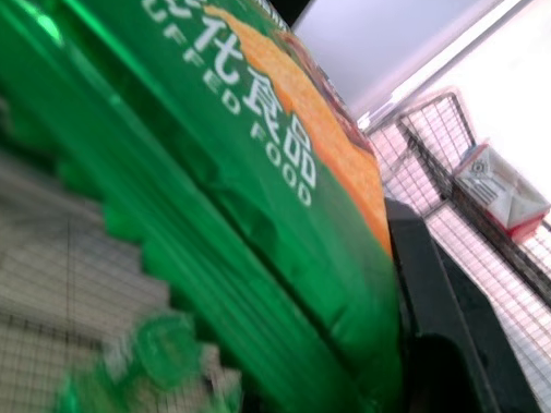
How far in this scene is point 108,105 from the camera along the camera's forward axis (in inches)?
1.94

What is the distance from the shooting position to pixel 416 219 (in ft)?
0.254

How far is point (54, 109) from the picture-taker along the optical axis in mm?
48

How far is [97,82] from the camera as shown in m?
0.049

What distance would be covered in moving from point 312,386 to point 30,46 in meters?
0.054

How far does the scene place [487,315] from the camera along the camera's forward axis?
6.3cm

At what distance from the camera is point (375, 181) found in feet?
0.271

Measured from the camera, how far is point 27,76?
0.153 feet

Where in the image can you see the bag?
[218,181]

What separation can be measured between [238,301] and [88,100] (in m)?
0.030

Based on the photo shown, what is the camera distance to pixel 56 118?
0.048 m

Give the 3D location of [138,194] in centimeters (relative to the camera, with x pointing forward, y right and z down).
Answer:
(5.1, -1.6, -0.1)

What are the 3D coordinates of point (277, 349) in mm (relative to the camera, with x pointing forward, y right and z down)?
(56, 0, 19)
